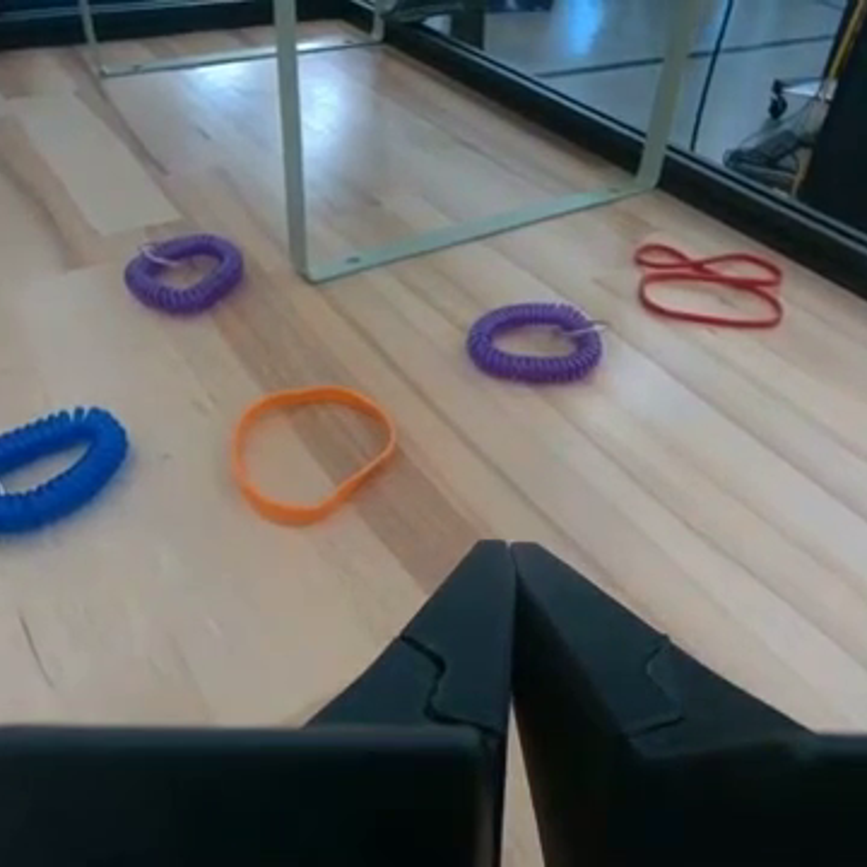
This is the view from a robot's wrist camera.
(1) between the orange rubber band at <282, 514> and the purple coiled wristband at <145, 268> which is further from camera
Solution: The purple coiled wristband
